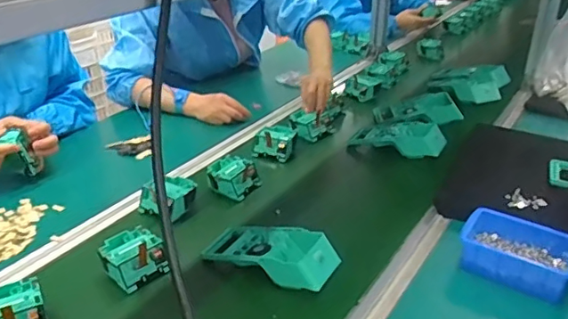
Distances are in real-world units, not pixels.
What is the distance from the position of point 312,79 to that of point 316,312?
58.6 centimetres

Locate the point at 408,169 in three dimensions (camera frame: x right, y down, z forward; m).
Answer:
(0.240, 0.020, 1.050)

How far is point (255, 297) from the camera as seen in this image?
712mm

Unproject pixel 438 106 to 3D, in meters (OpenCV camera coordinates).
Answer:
(0.340, -0.117, 1.193)

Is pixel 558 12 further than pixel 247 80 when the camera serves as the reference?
No

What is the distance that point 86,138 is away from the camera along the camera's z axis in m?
1.128

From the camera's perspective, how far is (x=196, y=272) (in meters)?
0.759

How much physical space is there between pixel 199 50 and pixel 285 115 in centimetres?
32.3

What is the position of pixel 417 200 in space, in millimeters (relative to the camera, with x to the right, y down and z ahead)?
(246, 77, 1002)

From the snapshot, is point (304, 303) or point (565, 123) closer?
point (304, 303)

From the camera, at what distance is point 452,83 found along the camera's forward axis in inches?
53.14

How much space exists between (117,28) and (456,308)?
961 millimetres

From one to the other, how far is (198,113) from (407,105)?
1.541 feet

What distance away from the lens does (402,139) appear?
42.22 inches

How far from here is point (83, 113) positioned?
1.182 meters

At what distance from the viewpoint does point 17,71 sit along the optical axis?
1.072 metres

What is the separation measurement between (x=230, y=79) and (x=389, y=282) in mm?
971

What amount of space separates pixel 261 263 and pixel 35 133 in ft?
1.645

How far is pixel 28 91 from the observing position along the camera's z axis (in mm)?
1088

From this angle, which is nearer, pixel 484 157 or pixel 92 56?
pixel 484 157

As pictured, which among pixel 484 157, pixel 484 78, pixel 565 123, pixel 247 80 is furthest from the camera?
pixel 247 80

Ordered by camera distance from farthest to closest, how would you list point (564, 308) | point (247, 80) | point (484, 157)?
point (247, 80) → point (484, 157) → point (564, 308)

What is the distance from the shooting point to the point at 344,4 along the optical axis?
1.794 meters
